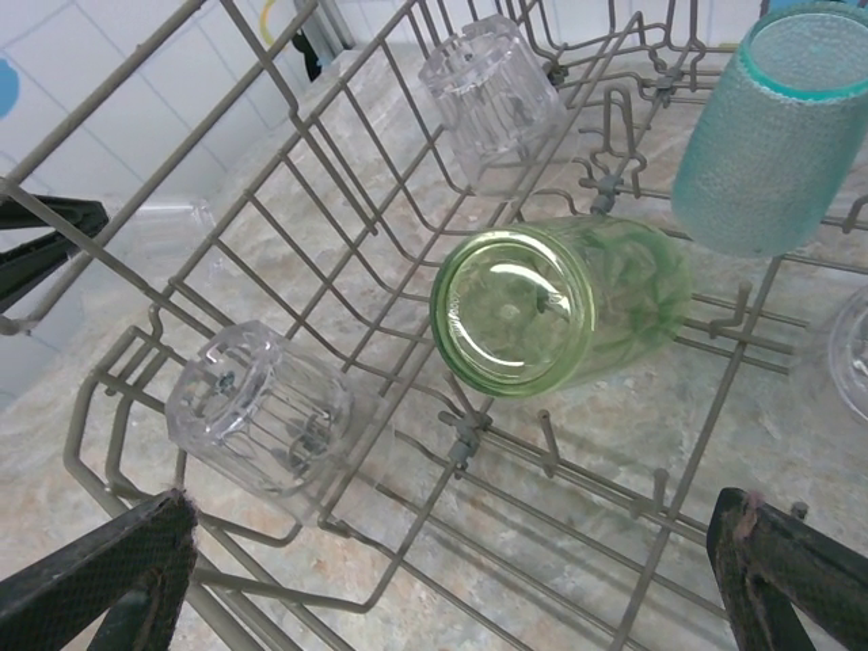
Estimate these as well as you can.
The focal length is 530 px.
1. Is the gap between the fingertips and the green cup at [563, 318] smaller than 80 millimeters? Write 1 for yes and 0 for no.
0
